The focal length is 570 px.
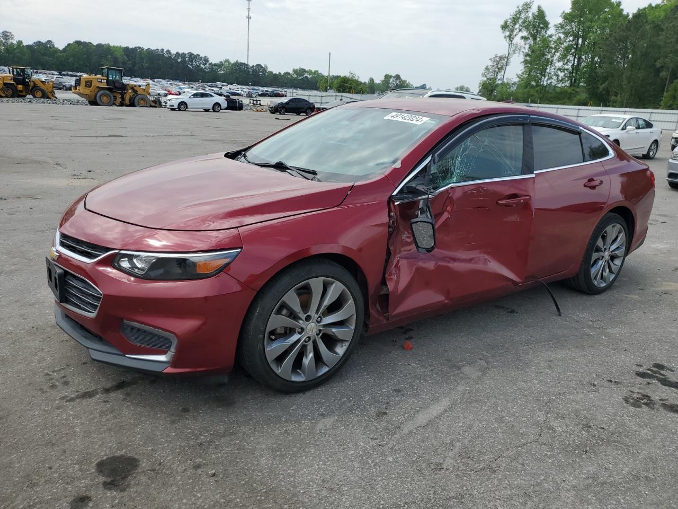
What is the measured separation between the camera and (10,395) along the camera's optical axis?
3020 millimetres

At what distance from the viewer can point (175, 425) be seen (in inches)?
112

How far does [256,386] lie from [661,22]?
81893 millimetres

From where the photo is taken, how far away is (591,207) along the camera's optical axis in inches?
183

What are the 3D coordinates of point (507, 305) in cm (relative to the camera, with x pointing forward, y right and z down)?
(482, 143, 43)

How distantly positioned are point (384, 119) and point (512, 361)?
6.21 ft

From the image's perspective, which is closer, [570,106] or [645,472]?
[645,472]

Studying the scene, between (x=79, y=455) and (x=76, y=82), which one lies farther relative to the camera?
(x=76, y=82)

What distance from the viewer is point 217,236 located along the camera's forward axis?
2.79 metres

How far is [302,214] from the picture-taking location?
3037mm

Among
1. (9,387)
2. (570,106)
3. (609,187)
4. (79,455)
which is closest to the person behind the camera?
(79,455)

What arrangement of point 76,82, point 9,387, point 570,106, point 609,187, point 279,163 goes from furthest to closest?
1. point 570,106
2. point 76,82
3. point 609,187
4. point 279,163
5. point 9,387

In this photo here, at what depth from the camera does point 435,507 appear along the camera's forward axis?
93.3 inches

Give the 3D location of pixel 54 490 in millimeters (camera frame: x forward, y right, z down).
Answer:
(2346, -1177, 975)

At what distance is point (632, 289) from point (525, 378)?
99.4 inches

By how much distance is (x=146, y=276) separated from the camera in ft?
8.98

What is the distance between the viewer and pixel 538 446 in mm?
2828

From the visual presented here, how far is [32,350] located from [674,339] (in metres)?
4.48

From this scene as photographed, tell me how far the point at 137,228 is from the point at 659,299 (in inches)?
180

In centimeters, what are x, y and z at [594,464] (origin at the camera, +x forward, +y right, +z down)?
(271, 122, 100)

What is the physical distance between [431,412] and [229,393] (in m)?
1.12

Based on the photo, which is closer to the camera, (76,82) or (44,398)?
(44,398)

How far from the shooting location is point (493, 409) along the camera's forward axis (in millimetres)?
3141
